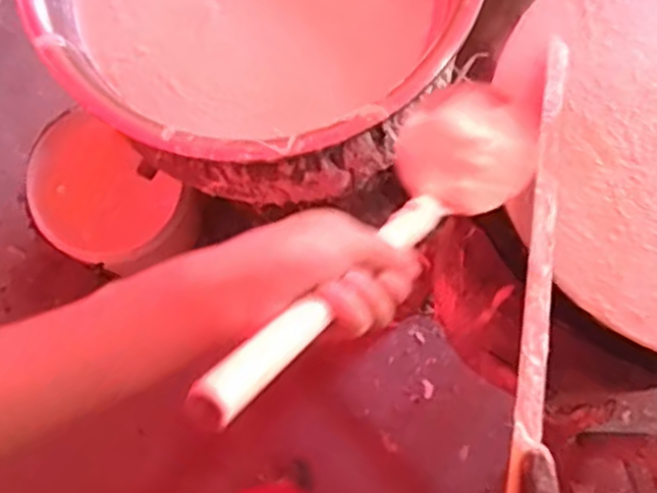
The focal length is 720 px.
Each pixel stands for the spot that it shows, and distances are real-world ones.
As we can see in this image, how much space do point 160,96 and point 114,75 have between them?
0.058 meters

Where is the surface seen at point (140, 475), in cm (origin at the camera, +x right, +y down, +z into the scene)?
(-33.7, 41.2, 131.7)

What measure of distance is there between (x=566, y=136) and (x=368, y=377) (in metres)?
0.840

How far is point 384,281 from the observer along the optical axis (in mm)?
400

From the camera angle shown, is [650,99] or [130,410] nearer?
[650,99]

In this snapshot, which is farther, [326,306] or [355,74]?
[355,74]

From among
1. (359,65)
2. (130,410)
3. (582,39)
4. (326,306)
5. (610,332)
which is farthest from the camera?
(130,410)

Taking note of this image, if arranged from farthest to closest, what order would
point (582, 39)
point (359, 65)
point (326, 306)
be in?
point (359, 65) → point (582, 39) → point (326, 306)

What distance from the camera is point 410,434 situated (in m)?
1.320

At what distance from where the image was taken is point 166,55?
85.9cm

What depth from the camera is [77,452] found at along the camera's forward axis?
133.1 centimetres

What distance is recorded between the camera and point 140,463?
1316mm

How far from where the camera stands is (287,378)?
132.3cm

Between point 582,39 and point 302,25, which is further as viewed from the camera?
point 302,25

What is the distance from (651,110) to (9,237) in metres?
1.237

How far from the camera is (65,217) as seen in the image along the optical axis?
124.1 cm

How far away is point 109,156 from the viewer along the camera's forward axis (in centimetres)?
125.6

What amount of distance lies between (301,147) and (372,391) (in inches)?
27.59

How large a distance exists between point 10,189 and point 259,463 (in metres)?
0.721

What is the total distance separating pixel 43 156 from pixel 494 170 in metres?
0.925

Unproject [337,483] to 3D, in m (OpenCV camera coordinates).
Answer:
(0.016, 0.428, 1.308)

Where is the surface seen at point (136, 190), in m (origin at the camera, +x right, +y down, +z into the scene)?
(-0.339, -0.100, 1.298)

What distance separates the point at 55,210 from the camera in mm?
1228
